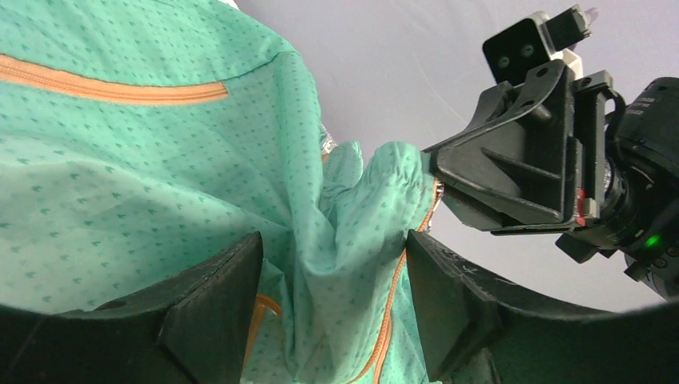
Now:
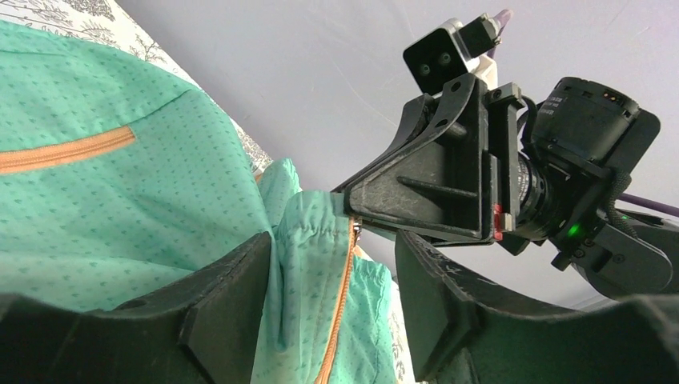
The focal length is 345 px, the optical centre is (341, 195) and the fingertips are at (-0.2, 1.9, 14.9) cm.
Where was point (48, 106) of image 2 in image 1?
[159, 49]
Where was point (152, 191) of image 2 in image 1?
[245, 142]
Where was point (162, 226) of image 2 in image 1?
[257, 173]
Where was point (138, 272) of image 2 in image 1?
[237, 217]
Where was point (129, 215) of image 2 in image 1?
[227, 158]
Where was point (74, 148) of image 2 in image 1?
[175, 93]
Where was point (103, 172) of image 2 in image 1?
[199, 119]
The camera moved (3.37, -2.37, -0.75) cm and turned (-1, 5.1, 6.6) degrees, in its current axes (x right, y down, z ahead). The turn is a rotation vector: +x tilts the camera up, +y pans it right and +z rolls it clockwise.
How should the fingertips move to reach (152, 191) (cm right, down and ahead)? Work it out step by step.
Match in image 1: (245, 142)
Lens distortion: small
Corrected for the turn = (245, 142) rotated by (1, -5.1, -6.6) degrees = (205, 148)
Shift in x = 205 − 152 = 53 px
Pixels from centre = 205 − 341 = -136 px
Depth = (focal length × move right − pixels from centre × move ahead) / shift = (345 × 3.37 − (-136) × (-0.75)) / 53 = (1162.65 − 102) / 53 = 1060.65 / 53 = 20.0 cm
Right of the camera = (x − centre x) × depth / focal length = (152 − 341) × 20.0 / 345 = -11.0 cm
Down from the camera = (y − centre y) × depth / focal length = (191 − 195) × 20.0 / 345 = -0.2 cm
Offset = (right, down, depth) − fingertips = (-11.0, -0.2, 20.0) − (-0.2, 1.9, 14.9) = (-10.8, -2.1, 5.1) cm
Between the fingers? no
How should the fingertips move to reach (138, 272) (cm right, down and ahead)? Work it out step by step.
Match in image 1: (237, 217)
Lens distortion: small
Corrected for the turn = (237, 217) rotated by (1, -5.1, -6.6) degrees = (206, 226)
Shift in x = 206 − 138 = 68 px
Pixels from centre = 206 − 341 = -135 px
Depth = (focal length × move right − pixels from centre × move ahead) / shift = (345 × 3.37 − (-135) × (-0.75)) / 68 = (1162.65 − 101.25) / 68 = 1061.4 / 68 = 15.6 cm
Right of the camera = (x − centre x) × depth / focal length = (138 − 341) × 15.6 / 345 = -9.2 cm
Down from the camera = (y − centre y) × depth / focal length = (272 − 195) × 15.6 / 345 = 3.5 cm
Offset = (right, down, depth) − fingertips = (-9.2, 3.5, 15.6) − (-0.2, 1.9, 14.9) = (-9.0, 1.6, 0.7) cm
Between the fingers? no
